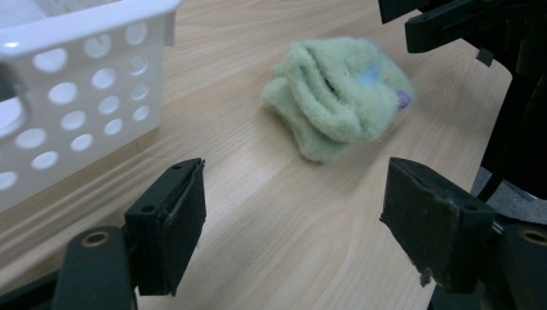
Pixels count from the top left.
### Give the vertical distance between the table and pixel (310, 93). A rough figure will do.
4 centimetres

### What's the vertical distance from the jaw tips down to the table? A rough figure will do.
5 centimetres

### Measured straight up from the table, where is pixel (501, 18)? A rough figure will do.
9 centimetres

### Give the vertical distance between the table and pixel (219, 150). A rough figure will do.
0 centimetres

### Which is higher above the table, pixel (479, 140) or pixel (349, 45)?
Pixel (349, 45)

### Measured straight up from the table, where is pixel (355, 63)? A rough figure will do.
5 centimetres

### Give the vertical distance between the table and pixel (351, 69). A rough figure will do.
5 centimetres

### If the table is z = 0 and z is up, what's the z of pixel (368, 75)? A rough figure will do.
5 centimetres

